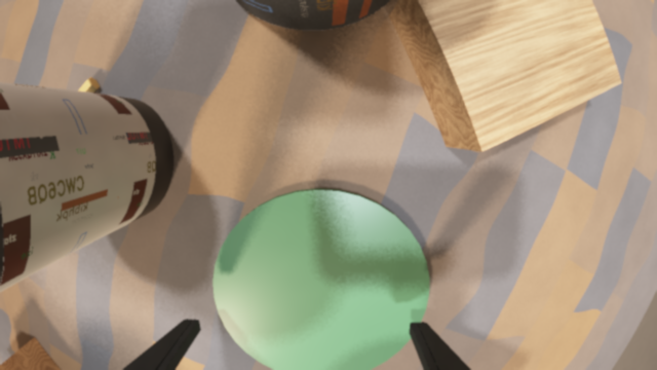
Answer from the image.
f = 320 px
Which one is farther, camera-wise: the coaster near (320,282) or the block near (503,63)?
coaster
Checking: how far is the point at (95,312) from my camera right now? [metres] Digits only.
0.128
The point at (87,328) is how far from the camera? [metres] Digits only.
0.130
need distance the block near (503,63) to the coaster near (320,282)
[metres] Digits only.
0.100
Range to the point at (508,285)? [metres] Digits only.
0.126
